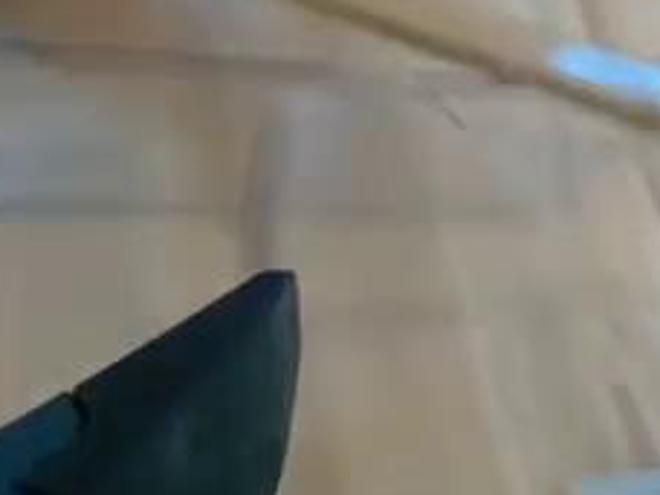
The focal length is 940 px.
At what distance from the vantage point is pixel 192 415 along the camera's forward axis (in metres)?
0.076

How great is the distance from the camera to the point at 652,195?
0.335m

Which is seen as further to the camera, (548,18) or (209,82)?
(548,18)

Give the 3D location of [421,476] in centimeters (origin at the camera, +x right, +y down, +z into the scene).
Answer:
(2.7, 6.4, 27.1)

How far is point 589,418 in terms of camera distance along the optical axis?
29.0 centimetres

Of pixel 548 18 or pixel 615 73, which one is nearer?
pixel 615 73

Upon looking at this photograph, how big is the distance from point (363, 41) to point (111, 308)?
130mm

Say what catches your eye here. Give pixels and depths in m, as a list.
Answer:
- wooden fork [386,27]: 0.240 m

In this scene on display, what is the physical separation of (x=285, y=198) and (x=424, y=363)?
0.067 metres

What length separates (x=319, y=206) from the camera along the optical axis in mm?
299

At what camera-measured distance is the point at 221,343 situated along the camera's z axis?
8.7 cm

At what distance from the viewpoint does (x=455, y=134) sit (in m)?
0.324

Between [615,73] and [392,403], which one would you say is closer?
[615,73]

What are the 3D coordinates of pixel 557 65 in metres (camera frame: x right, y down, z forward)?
(0.056, -0.045, 0.222)

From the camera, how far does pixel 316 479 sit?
264 millimetres

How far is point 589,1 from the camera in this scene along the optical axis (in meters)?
0.372

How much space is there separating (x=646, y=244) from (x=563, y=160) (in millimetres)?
42

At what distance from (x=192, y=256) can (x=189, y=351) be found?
7.81 inches
